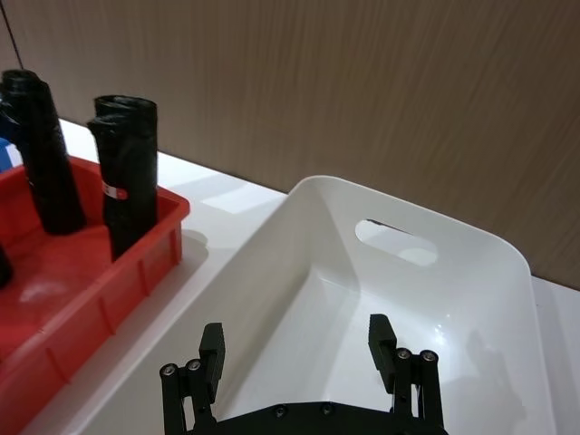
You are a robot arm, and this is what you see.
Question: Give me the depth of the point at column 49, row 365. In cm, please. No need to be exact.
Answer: 24cm

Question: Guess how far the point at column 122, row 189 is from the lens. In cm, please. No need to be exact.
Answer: 30cm

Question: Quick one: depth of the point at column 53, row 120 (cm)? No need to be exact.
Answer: 31cm

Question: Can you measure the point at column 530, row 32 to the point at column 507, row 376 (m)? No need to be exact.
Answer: 0.28m

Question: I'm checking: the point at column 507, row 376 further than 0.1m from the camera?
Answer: yes

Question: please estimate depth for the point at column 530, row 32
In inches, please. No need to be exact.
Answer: 12in

